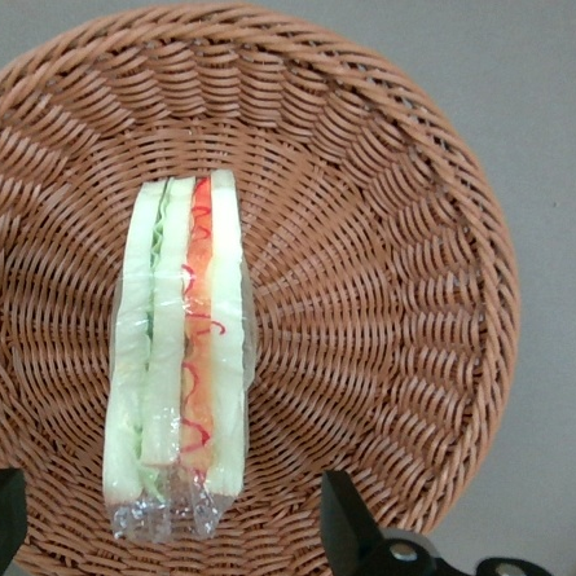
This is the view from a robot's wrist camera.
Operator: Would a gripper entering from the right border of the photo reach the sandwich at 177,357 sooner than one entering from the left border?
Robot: no
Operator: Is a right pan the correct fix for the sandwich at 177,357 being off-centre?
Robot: no
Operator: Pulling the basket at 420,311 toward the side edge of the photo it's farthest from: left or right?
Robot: left
